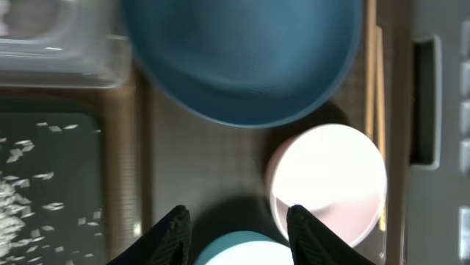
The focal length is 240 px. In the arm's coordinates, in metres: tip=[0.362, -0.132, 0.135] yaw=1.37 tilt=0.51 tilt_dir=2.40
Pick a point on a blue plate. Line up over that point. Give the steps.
Blue plate: at (248, 59)
Going straight down, the gripper lands at: (195, 163)
Offset right in the image ≈ 0.052 m
Offset up in the image ≈ 0.105 m
Image right, in the arm's axes = (cos(yaw), sin(yaw)) = (cos(1.37), sin(1.37)) = (0.199, 0.980)
Image up, in the arm's axes = (-sin(yaw), cos(yaw)) = (-0.980, 0.199)
Move = offset right × image right + offset up × image up = 0.052 × (0.199, 0.980) + 0.105 × (-0.980, 0.199) = (-0.093, 0.072) m
Goal = tip + move = (0.362, -0.132) + (-0.093, 0.072) = (0.269, -0.060) m
Length of the move = √((-0.093)² + 0.072²) = 0.118 m
Lined up to begin with (within 0.02 m)? 0.118 ≥ 0.02, so no
